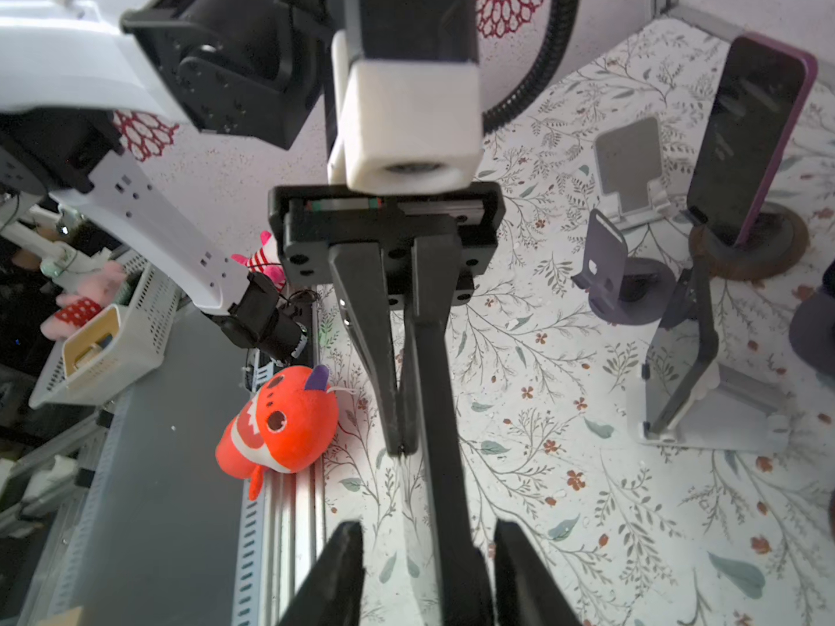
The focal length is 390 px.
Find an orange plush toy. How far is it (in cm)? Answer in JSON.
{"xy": [279, 434], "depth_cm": 42.9}
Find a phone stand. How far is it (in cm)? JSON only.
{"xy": [640, 300], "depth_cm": 41.1}
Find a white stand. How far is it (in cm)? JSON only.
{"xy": [729, 416], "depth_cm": 31.7}
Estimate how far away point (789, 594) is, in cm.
26.3
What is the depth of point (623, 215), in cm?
46.0
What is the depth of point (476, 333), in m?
0.49
